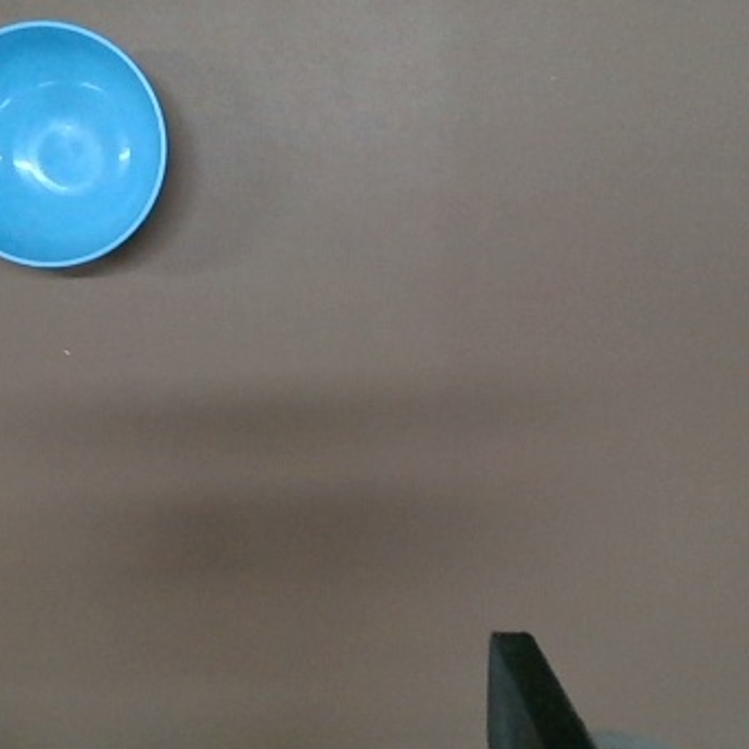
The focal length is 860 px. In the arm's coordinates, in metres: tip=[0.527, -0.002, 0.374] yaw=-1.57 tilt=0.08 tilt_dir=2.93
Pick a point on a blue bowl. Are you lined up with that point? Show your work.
Blue bowl: pixel (45, 131)
Spot straight below the gripper: (288, 327)
Error right in the picture: about -0.143 m
Error up in the picture: about 0.122 m
Picture right, in the arm's axes = (cos(yaw), sin(yaw)) = (cos(-1.57), sin(-1.57)) = (0.001, -1.000)
Picture up, in the arm's axes = (-sin(yaw), cos(yaw)) = (1.000, 0.001)
Move = error right * picture right + error up * picture up = -0.143 * (0.001, -1.000) + 0.122 * (1.000, 0.001) = (0.122, 0.143) m
New position = tip + move = (0.527, -0.002) + (0.122, 0.143) = (0.649, 0.141) m
Length of the move = sqrt(0.122^2 + 0.143^2) = 0.188 m
Lined up (within 0.02 m)? 0.188 >= 0.02, so no
